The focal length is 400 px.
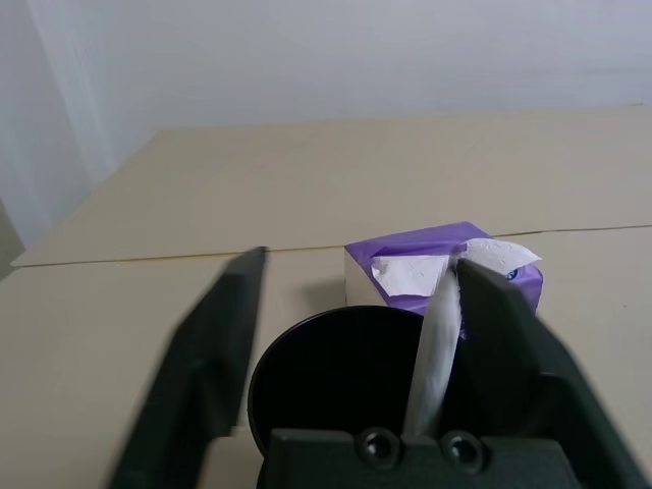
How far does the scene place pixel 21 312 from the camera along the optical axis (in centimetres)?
36.8

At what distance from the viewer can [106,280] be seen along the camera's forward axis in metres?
0.406

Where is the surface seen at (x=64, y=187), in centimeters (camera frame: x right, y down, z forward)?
(-65.5, -15.2, 100.2)

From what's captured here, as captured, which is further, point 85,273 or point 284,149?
point 284,149

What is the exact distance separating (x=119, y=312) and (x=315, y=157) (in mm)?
407

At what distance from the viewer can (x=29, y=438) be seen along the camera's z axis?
0.256m

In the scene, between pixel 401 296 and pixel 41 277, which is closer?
pixel 401 296

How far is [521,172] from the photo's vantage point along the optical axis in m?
0.554

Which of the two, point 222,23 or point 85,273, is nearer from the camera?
point 85,273

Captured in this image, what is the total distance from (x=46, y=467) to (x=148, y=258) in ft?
0.767

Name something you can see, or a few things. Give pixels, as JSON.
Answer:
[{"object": "white pen", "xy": [433, 347]}]

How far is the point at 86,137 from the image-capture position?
0.940 metres

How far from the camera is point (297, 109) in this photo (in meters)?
0.876

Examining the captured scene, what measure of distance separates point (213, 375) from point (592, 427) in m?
0.071

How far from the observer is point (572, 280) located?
35.5 centimetres

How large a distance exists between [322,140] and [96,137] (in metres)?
0.572

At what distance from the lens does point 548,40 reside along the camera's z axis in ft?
2.675

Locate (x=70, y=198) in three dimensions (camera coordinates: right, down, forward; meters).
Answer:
(-0.646, -0.128, 1.012)
